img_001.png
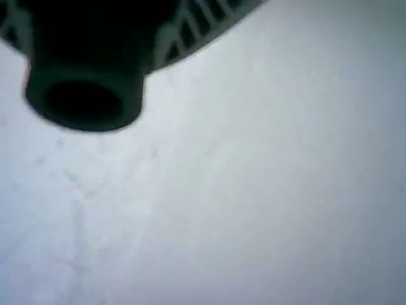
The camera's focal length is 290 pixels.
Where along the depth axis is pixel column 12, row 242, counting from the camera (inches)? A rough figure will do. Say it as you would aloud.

Ten inches

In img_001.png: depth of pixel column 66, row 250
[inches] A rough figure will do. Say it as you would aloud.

Ten inches

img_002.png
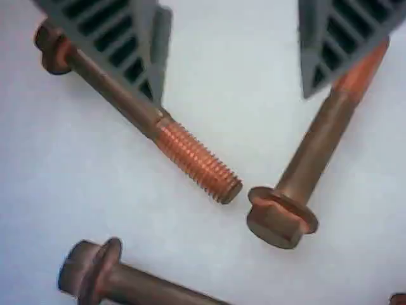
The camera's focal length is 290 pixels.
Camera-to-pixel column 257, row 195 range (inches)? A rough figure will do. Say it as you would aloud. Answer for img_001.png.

Ten inches

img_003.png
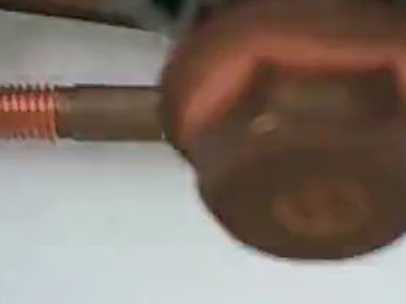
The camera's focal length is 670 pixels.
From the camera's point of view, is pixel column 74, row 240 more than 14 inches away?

No

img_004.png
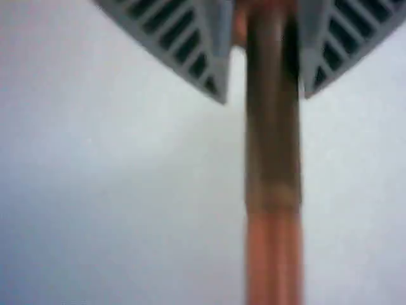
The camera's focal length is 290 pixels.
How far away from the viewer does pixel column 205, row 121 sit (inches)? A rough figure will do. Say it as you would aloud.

Six inches

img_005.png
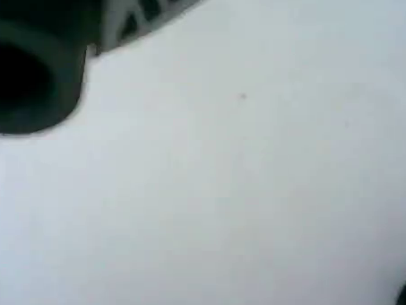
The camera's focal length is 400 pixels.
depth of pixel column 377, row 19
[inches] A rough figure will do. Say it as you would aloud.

Eight inches

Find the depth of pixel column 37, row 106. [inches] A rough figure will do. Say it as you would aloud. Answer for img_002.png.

Seven inches

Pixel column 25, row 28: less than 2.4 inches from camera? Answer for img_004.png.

No

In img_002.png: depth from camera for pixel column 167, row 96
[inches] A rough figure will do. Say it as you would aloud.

Seven inches

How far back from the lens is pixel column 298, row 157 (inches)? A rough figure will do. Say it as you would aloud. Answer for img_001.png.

Ten inches

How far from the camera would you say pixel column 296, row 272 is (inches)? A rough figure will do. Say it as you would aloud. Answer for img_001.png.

Eleven inches

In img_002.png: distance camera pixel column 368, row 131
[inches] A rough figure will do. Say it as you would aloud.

Six inches

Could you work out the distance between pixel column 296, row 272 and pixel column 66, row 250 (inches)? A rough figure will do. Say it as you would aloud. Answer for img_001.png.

Eight inches

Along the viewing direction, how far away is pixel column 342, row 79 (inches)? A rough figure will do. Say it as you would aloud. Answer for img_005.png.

Nine inches

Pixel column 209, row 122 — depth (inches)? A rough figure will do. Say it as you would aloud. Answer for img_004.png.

Six inches

